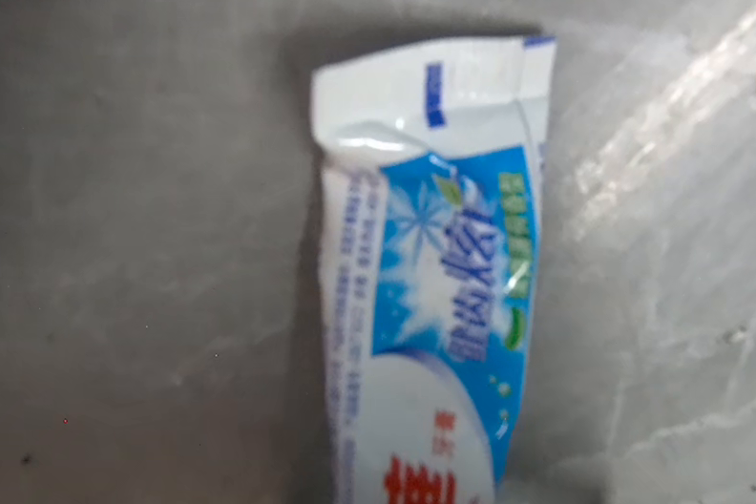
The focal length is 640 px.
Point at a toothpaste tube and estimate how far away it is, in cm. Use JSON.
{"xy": [428, 118], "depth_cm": 7.1}
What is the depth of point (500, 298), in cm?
7.4
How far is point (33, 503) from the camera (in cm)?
8.9
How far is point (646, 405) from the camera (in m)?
0.09
